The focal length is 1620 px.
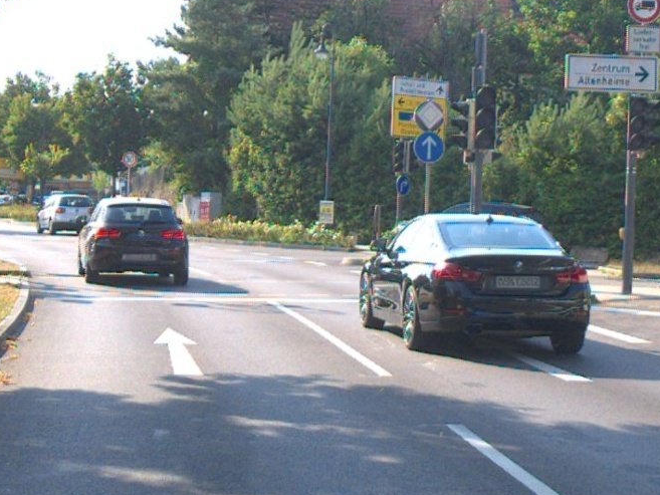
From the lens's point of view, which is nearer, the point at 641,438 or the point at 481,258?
the point at 641,438

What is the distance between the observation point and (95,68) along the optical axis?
7032 centimetres

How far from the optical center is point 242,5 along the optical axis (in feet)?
252

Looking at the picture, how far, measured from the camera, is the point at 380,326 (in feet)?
64.1

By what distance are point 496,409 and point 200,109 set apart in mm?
57157

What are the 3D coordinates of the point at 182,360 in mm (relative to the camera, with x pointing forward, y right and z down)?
(15086, -1380, 1010)

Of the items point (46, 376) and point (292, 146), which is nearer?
point (46, 376)

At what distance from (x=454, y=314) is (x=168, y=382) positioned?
3639mm

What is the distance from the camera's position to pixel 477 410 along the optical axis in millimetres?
12032

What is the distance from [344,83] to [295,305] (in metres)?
32.9

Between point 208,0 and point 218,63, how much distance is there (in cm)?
281

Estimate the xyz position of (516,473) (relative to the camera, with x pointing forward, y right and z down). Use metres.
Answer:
(9.21, 1.04, 1.20)

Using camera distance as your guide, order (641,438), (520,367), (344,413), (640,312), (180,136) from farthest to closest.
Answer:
(180,136), (640,312), (520,367), (344,413), (641,438)

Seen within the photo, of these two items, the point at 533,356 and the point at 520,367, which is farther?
the point at 533,356

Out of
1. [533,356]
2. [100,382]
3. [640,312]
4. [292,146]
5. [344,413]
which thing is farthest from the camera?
[292,146]

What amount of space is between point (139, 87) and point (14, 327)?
52692 millimetres

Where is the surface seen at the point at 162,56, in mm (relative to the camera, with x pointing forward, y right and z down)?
(71698, -7486, -8110)

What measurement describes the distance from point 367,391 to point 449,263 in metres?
3.16

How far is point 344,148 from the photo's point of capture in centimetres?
5567

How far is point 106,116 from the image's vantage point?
68.3 m

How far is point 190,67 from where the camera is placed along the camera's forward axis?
6948cm

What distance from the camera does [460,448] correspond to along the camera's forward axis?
10.1 meters

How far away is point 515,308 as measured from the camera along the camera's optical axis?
15864 mm
